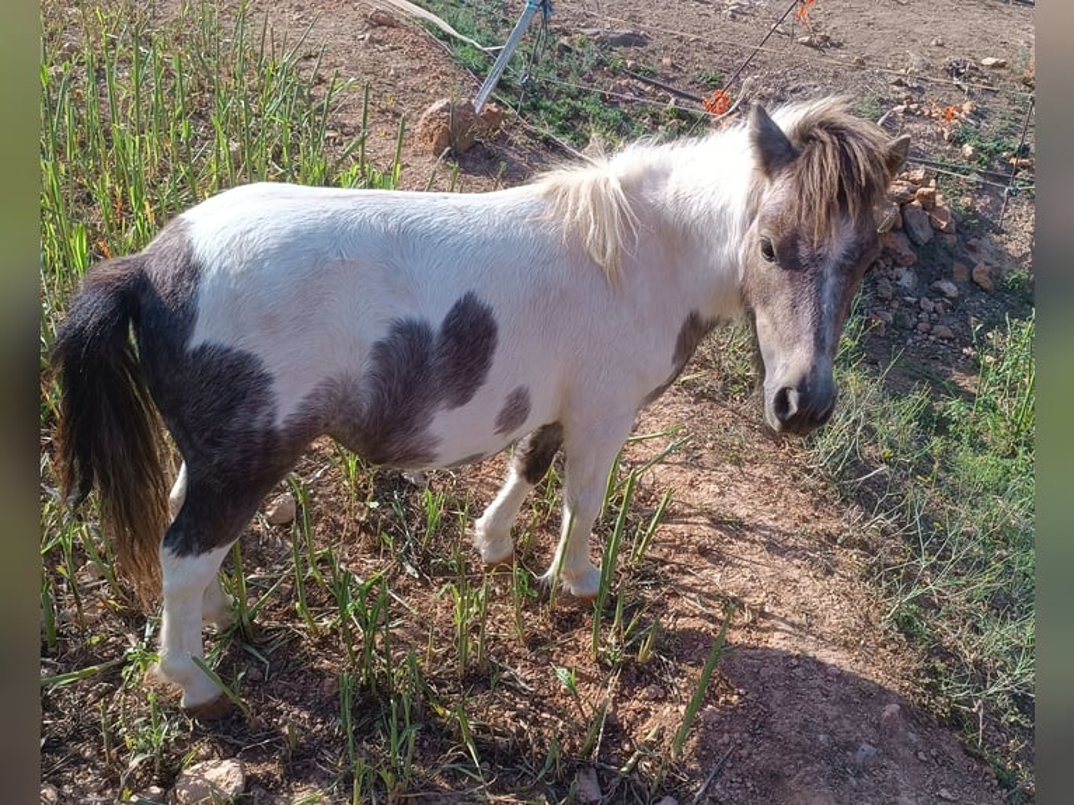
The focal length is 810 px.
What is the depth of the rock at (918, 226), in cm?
614.8
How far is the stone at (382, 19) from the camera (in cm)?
678.9
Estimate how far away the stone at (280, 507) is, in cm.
319.5
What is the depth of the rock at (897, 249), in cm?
602.7
